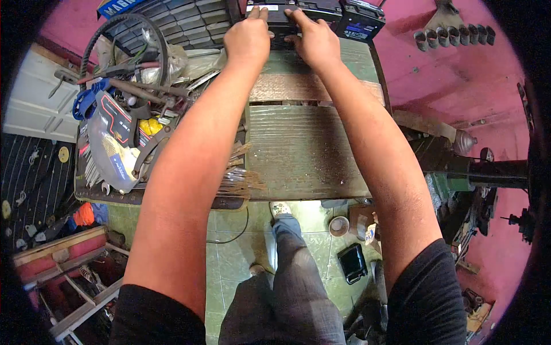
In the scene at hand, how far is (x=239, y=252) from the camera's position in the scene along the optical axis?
112.3 cm

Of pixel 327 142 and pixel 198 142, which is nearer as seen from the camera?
pixel 198 142

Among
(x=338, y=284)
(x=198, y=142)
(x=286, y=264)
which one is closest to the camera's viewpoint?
(x=198, y=142)

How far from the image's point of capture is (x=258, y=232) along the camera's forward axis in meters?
1.125

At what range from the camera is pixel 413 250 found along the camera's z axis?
143 mm

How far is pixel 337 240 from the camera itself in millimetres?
1125

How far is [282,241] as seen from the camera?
85.0 cm

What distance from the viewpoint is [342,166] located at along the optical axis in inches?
14.41

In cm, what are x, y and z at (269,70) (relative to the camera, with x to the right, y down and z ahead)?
(-0.3, -23.5, 35.9)

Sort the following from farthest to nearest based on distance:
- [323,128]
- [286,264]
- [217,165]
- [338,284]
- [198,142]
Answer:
1. [338,284]
2. [286,264]
3. [323,128]
4. [217,165]
5. [198,142]

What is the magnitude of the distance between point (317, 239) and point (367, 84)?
1.037 m

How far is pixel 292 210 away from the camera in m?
1.127

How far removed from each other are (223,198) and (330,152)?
24.4 cm

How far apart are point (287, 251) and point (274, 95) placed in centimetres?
63.7

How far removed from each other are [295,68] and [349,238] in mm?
1147

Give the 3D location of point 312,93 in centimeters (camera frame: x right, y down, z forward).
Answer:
(9.4, -18.1, 36.5)

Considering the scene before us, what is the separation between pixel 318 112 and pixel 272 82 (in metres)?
0.124

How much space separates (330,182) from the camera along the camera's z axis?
36.5cm

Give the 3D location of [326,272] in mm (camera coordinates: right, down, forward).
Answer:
(414, 736, 1118)

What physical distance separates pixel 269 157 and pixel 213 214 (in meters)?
0.881

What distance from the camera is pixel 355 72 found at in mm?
360

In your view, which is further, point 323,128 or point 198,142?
point 323,128

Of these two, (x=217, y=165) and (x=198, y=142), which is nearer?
(x=198, y=142)
